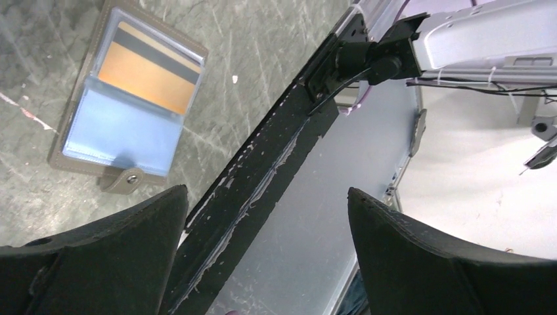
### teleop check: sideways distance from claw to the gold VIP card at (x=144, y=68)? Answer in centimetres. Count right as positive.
-12.0

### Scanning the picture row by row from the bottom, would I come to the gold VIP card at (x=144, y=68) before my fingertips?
no

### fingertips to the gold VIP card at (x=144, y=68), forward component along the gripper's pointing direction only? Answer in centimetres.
14.9

